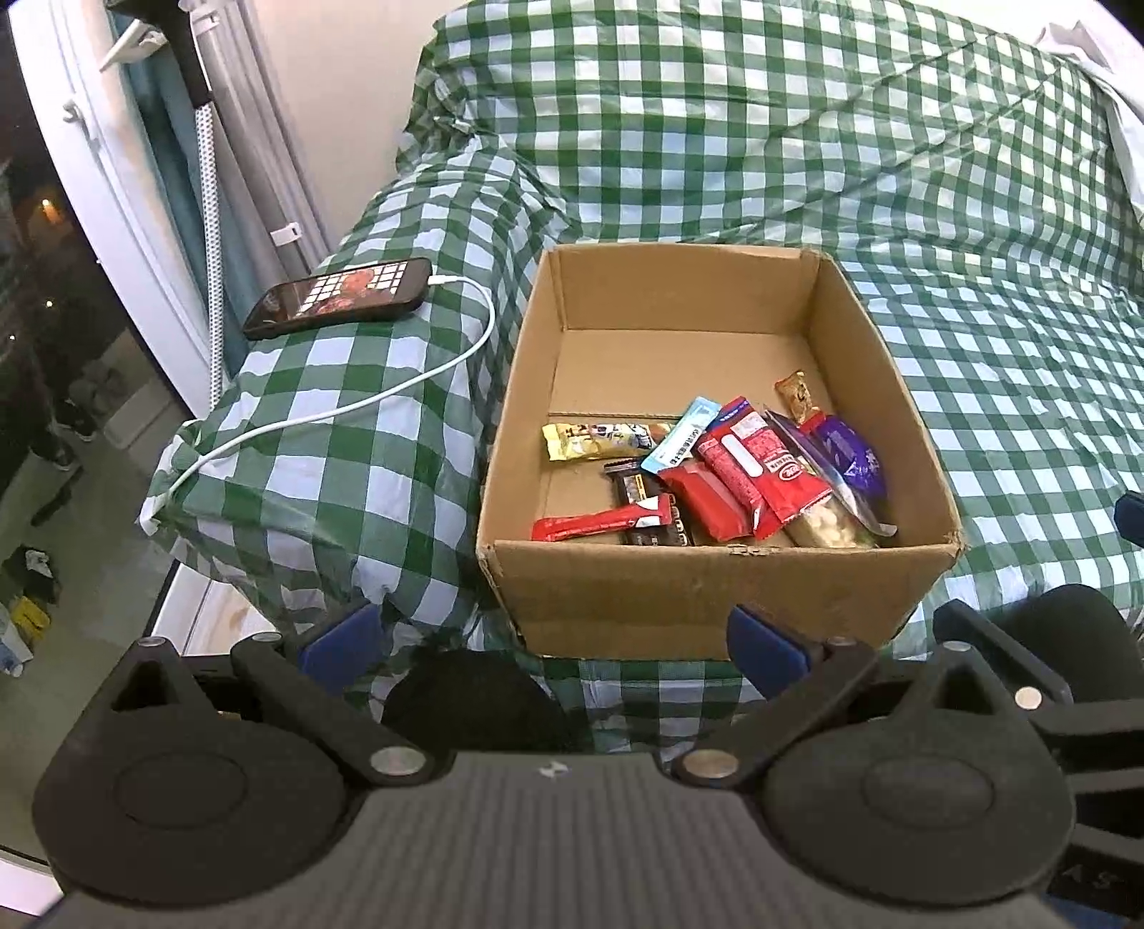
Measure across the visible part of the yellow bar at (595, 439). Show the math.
Physical size ≈ 9.9 cm
Edge pixels: (544, 443), (665, 434)
Apparent size = sqrt((665 - 544)^2 + (443 - 434)^2) = 121 px
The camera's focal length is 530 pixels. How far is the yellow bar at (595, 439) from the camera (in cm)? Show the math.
Distance = focal length * physical size / apparent size = 530 * 9.9 / 121 = 43.4 cm
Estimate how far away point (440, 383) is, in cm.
38.2
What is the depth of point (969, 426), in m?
0.441
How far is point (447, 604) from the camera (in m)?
0.353
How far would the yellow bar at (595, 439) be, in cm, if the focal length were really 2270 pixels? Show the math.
Distance = focal length * physical size / apparent size = 2270 * 9.9 / 121 = 185.7 cm
